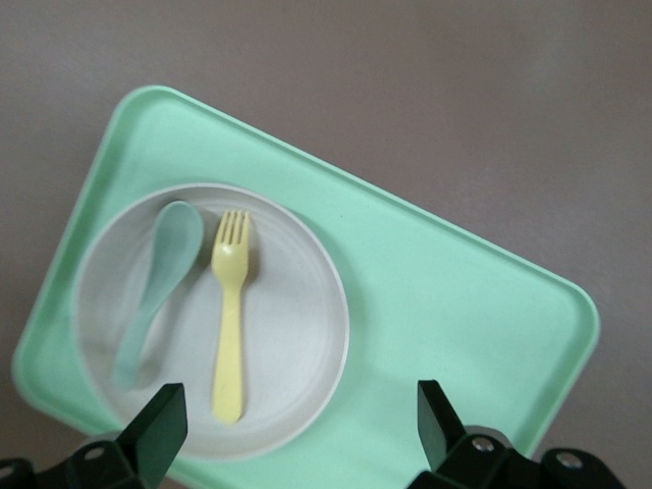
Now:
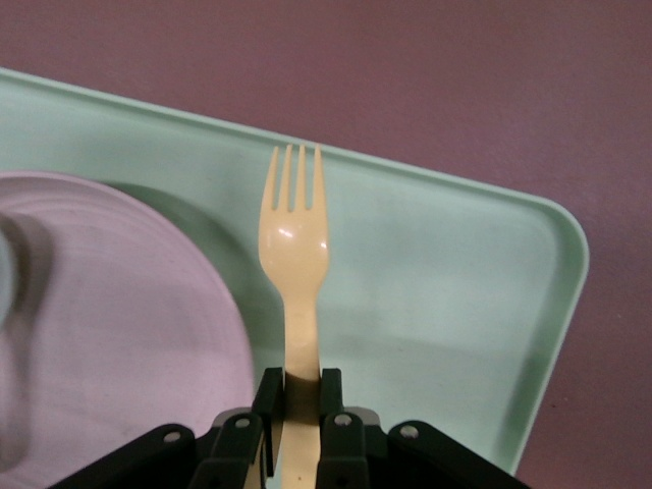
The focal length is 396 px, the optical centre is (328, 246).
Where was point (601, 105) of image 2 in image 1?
[625, 228]
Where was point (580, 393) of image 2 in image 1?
[573, 435]
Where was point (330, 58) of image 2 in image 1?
[444, 156]
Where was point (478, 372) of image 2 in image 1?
[500, 399]
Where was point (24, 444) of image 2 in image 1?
[159, 373]
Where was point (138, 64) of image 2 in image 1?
[314, 131]
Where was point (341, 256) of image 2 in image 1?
[420, 291]
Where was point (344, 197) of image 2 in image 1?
[432, 250]
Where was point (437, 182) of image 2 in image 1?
[499, 255]
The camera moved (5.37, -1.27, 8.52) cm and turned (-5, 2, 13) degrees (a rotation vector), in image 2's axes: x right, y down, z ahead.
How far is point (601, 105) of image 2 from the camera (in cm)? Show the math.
Same point in image 1: (625, 228)
Lens distortion: small
Without the rotation = (625, 228) rotated by (5, -2, -13) degrees = (593, 130)
Disparity in y = 130 - 105 = 25 px
Pixels from centre = 130 - 246 = -116 px
Depth = (focal length * move down - pixels from centre * move ahead) / disparity = (396 * (-1.27) - (-116) * 8.52) / 25 = (-502.92 - (-988.32)) / 25 = 485.4 / 25 = 19.4 cm
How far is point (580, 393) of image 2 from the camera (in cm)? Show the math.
Same point in image 1: (573, 435)
Lens distortion: small
Without the rotation = (573, 435) rotated by (5, -2, -13) degrees = (578, 337)
Disparity in y = 337 - 393 = -56 px
Pixels from centre = 337 - 246 = 91 px
Depth = (focal length * move down - pixels from centre * move ahead) / disparity = (396 * (-1.27) - 91 * 8.52) / (-56) = (-502.92 - 775.32) / (-56) = -1278.24 / (-56) = 22.8 cm
